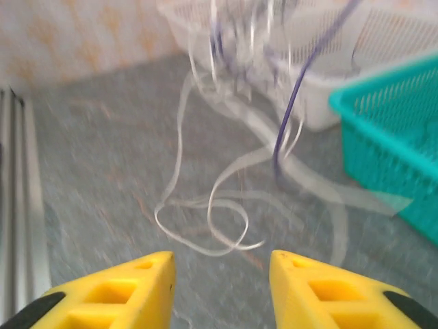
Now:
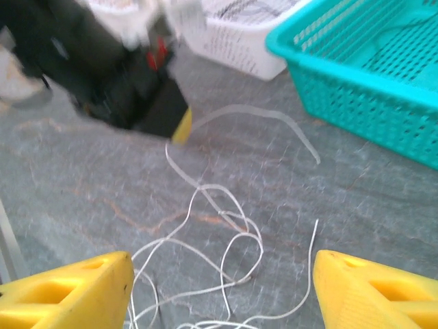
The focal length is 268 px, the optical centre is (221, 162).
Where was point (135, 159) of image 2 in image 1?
[172, 165]
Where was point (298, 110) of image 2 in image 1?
[336, 166]
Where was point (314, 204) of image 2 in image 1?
[334, 262]
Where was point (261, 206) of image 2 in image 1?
[281, 247]
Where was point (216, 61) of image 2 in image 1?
[269, 97]
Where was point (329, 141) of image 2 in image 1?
[361, 205]
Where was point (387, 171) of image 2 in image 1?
[413, 252]
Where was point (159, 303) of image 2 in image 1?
hidden
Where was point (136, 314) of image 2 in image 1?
hidden
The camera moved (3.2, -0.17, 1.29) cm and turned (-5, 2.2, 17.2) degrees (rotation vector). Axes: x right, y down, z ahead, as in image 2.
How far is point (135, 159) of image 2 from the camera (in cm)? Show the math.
Match in image 1: (172, 165)
Lens distortion: small
Without the rotation = (172, 165) rotated by (5, -2.2, -17.2) degrees = (161, 158)
Shift in x = 161 - 135 = 26 px
Pixels from centre = 161 - 221 = -60 px
Depth = (focal length · move right - pixels from centre · move ahead) / shift = (268 · 3.2 - (-60) · 1.29) / 26 = (857.6 - (-77.4)) / 26 = 935 / 26 = 36.0 cm
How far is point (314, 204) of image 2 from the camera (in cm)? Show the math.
Match in image 1: (334, 262)
Lens distortion: small
Without the rotation = (334, 262) rotated by (5, -2.2, -17.2) degrees = (340, 201)
Shift in x = 340 - 314 = 26 px
Pixels from centre = 340 - 221 = 119 px
Depth = (focal length · move right - pixels from centre · move ahead) / shift = (268 · 3.2 - 119 · 1.29) / 26 = (857.6 - 153.51) / 26 = 704.09 / 26 = 27.1 cm
